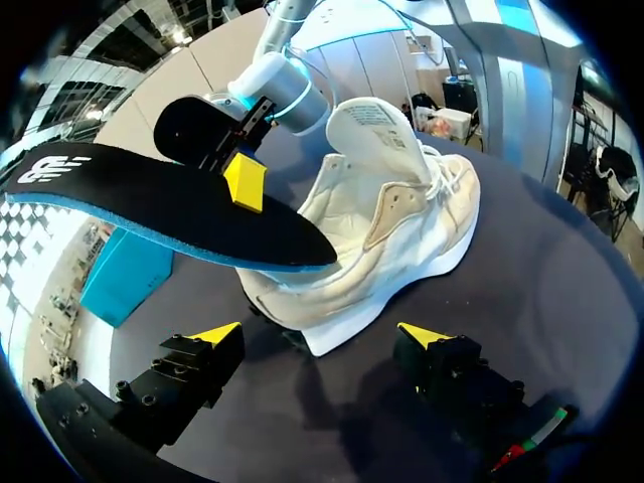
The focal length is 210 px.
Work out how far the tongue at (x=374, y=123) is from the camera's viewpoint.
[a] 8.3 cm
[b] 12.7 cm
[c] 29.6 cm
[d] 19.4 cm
[b]
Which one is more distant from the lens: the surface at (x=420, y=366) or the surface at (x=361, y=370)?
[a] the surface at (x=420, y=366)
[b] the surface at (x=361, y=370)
[b]
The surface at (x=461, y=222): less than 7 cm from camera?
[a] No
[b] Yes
[a]
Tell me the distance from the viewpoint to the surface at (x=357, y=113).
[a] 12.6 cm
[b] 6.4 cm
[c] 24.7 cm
[a]
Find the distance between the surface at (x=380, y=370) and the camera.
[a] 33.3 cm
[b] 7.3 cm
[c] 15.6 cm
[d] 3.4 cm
[c]
